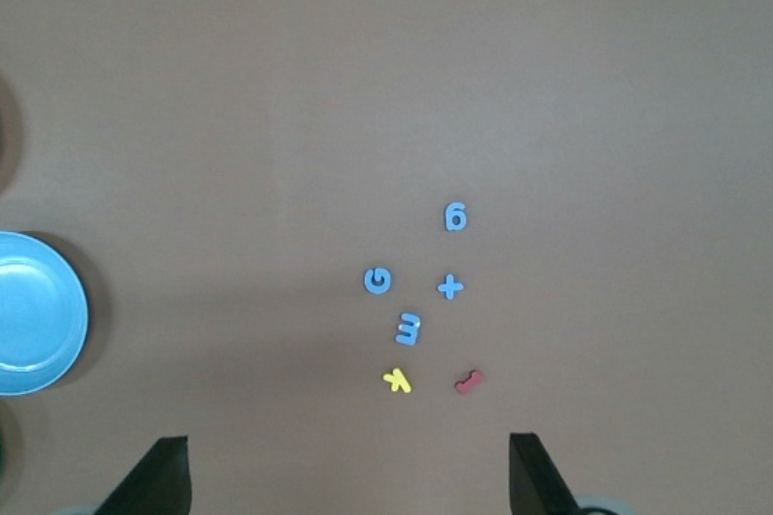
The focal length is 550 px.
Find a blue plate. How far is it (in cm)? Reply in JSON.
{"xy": [7, 297], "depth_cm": 65.9}
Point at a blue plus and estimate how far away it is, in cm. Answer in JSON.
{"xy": [452, 286], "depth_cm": 65.4}
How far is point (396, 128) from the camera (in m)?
0.64
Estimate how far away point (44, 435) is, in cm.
68.0
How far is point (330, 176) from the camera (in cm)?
64.9
